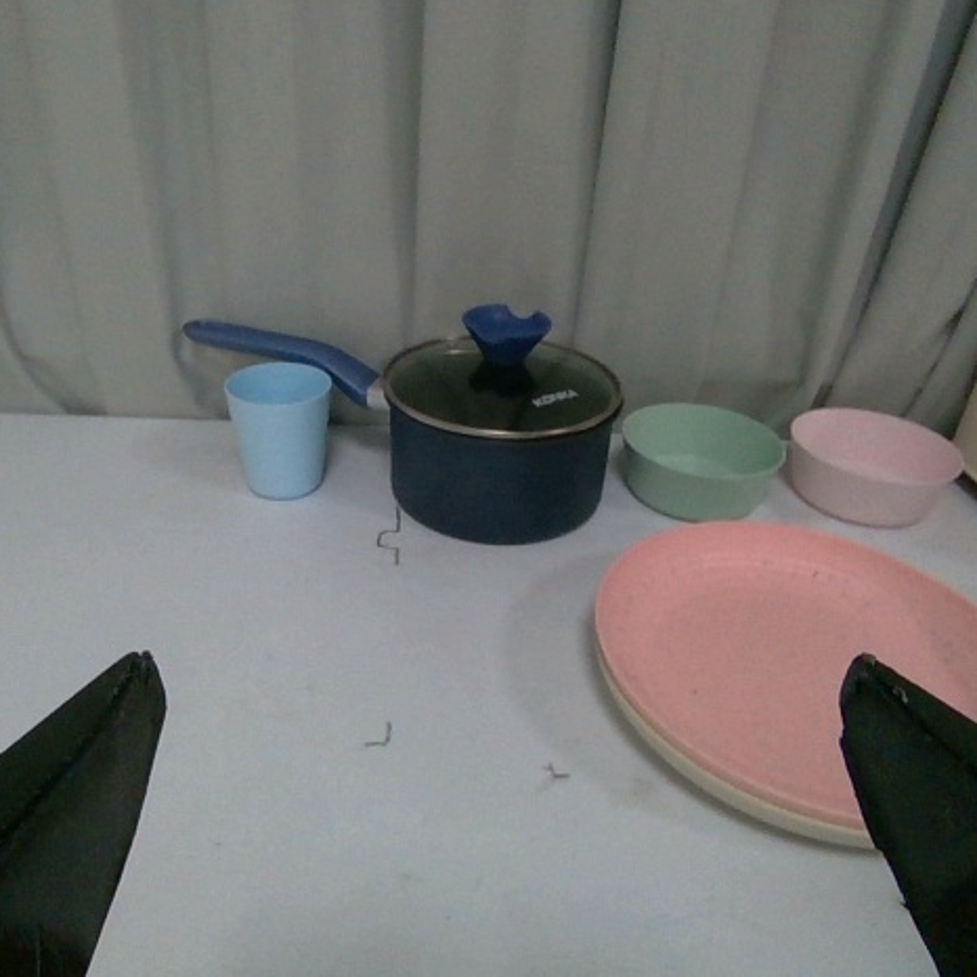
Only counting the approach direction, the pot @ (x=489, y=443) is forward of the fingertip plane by 15.6in.
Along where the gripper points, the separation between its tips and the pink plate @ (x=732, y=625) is 12.1in.
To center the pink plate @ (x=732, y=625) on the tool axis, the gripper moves 7.2in right and 9.7in down.
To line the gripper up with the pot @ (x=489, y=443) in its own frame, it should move 1.7in right and 6.8in down.
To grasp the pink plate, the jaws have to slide right.
